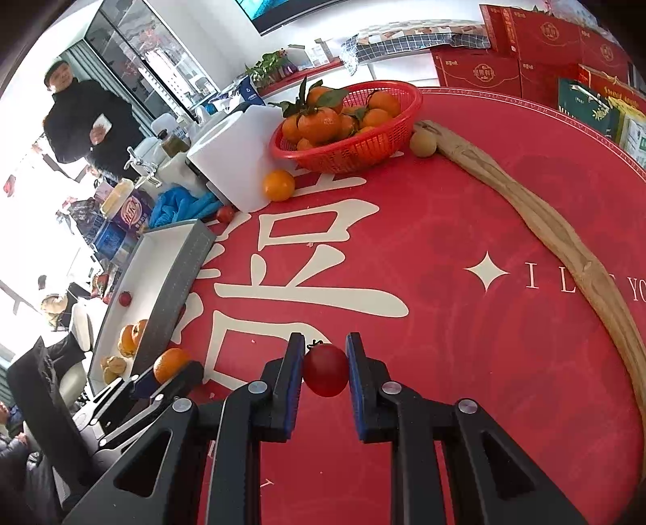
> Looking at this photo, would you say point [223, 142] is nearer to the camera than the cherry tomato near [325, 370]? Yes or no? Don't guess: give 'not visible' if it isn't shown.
no
